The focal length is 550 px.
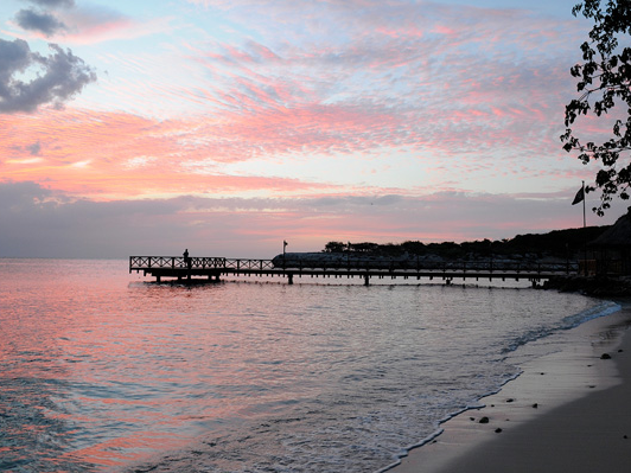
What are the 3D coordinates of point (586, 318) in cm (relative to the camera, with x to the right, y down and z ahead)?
(1255, 379, 2514)

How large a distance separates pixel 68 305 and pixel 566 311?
3386cm

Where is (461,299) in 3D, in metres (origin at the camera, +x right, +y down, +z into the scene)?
(11.76, 5.05, 43.82)

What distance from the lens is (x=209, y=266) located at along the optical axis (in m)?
73.5

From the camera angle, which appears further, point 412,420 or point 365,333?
point 365,333

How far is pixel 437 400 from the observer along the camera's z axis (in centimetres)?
1007

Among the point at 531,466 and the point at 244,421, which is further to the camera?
the point at 244,421

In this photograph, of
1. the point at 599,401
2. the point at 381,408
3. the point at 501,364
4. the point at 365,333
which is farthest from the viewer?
the point at 365,333

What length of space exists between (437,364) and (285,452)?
7.88 m

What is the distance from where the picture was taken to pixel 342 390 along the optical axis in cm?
1168

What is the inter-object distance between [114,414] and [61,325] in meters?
19.3

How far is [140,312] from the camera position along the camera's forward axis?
111 feet

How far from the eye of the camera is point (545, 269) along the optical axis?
2602 inches

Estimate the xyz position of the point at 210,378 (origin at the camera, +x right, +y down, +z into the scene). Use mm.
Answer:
(-2568, 3489, 13526)

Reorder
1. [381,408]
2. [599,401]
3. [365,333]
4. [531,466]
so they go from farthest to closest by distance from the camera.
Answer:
[365,333] > [381,408] > [599,401] > [531,466]

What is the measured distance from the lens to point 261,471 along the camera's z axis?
6.71 m

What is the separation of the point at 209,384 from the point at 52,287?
61448 millimetres

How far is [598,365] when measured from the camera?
11.6m

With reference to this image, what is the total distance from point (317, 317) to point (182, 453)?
857 inches

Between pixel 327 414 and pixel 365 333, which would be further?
pixel 365 333

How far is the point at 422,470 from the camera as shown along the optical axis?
599cm

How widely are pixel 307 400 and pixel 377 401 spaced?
1.43 metres

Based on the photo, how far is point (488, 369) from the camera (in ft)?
43.0
